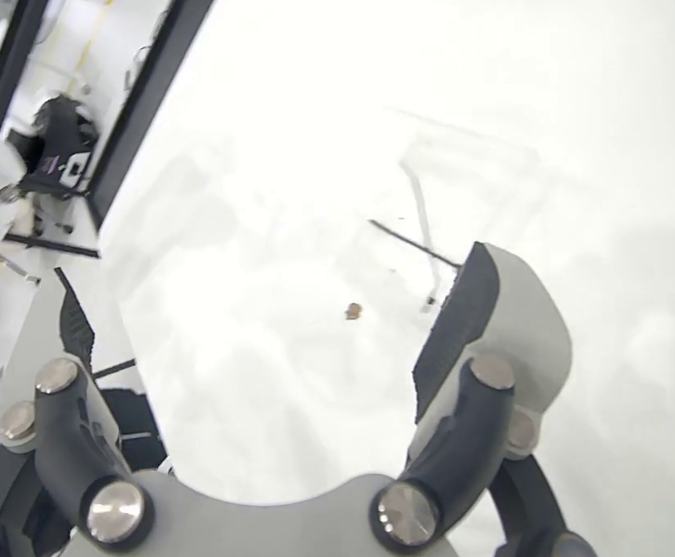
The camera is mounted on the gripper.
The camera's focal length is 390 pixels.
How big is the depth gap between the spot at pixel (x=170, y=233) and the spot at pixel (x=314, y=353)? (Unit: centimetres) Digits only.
13.0

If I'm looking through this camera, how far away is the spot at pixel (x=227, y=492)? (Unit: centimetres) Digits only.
32.4

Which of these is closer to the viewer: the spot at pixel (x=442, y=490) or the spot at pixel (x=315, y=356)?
spot at pixel (x=442, y=490)

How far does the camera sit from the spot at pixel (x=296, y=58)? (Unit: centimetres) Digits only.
33.9

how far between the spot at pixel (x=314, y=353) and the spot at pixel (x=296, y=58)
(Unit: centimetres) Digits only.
26.0

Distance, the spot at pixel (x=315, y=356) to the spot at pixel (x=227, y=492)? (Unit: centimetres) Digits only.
13.7

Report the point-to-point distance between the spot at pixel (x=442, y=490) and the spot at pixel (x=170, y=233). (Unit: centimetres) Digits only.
41.4

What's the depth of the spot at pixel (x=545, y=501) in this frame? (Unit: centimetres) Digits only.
8.6

